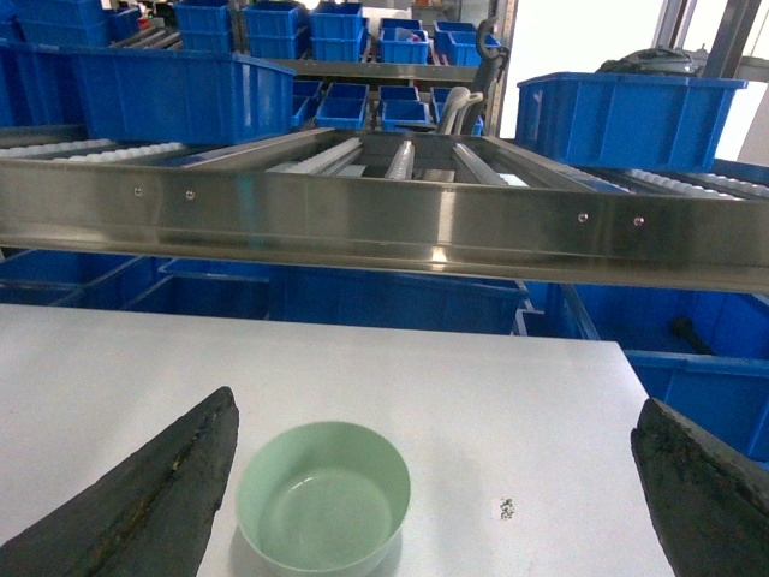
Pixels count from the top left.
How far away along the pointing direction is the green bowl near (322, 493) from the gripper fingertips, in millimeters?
Approx. 176 millimeters.
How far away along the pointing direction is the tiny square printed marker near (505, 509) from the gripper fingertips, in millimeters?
Approx. 170 millimeters.
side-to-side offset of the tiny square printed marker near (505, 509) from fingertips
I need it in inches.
Right by 3 inches.
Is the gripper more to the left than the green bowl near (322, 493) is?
No.
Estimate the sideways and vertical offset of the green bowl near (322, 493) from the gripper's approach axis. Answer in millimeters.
Left by 67 millimeters and down by 256 millimeters.
